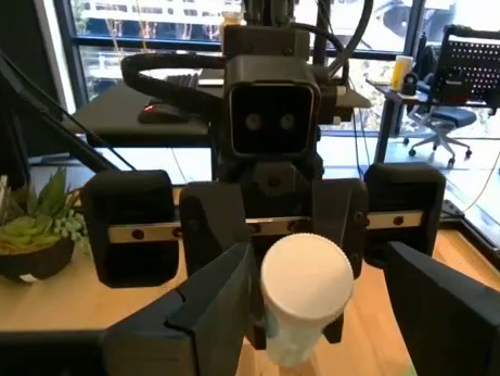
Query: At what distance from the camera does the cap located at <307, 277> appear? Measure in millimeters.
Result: 101 millimeters.
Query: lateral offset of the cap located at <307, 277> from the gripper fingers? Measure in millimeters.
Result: 6 millimeters left.
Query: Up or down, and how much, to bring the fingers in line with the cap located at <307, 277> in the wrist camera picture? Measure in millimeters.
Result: 2 millimeters down.
